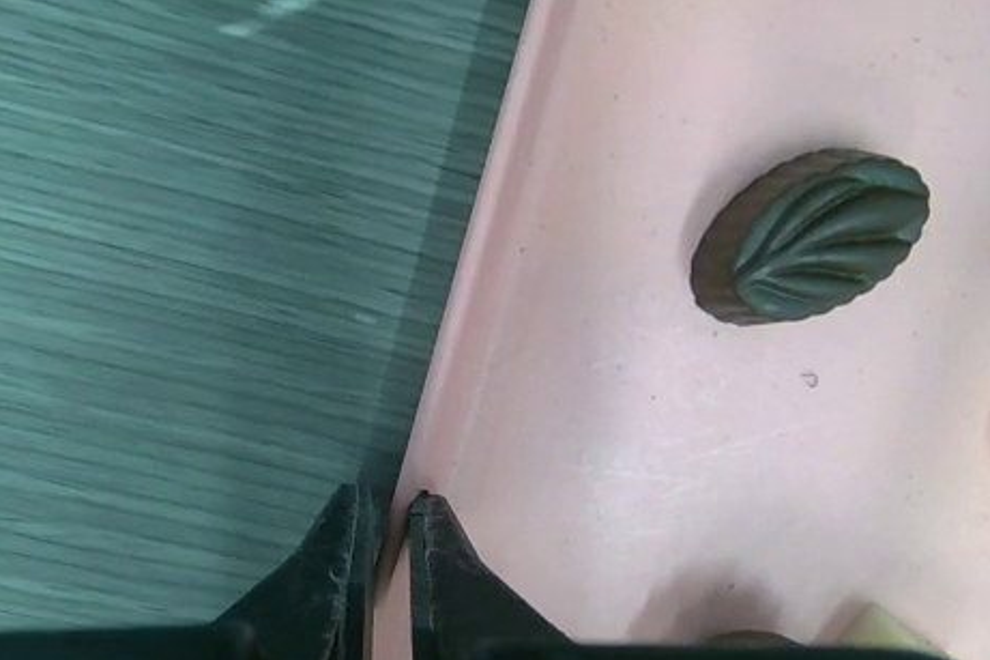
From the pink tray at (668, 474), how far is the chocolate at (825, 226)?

Estimated: 0.050m.

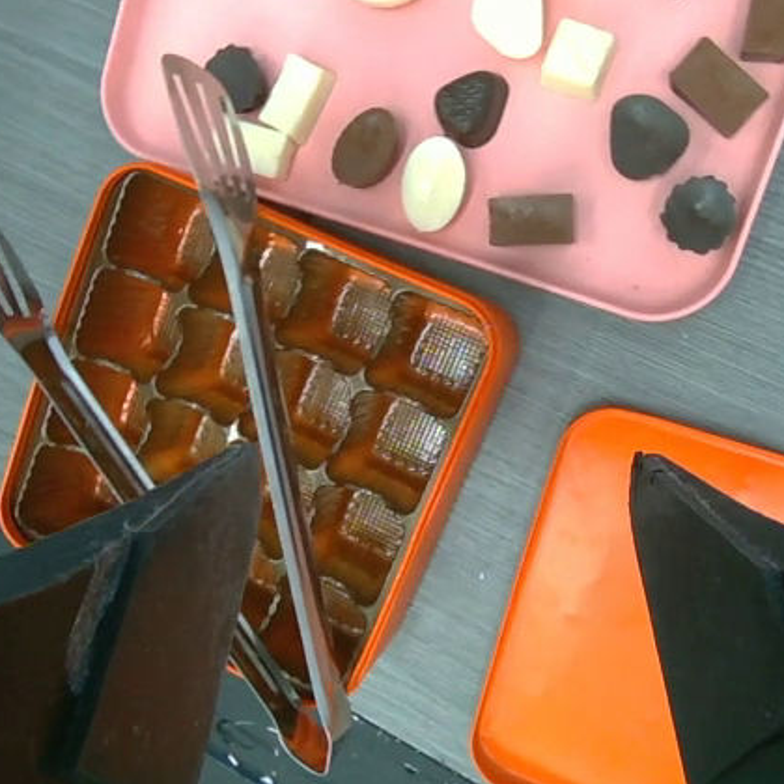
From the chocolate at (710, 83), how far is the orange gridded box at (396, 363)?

Estimated: 0.174m.

